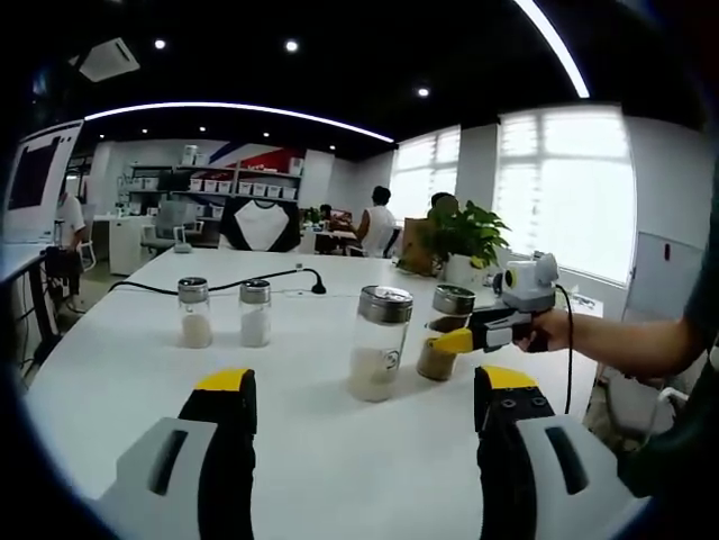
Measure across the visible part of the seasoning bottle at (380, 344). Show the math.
Physical span ~ 4.8 cm
Endpoints: (354, 339), (401, 348)
Span in pixels = sqrt((401 - 354)**2 + (348 - 339)**2) = 48 px
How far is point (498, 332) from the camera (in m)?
0.236
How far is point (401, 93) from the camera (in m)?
2.652
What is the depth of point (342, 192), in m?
5.418
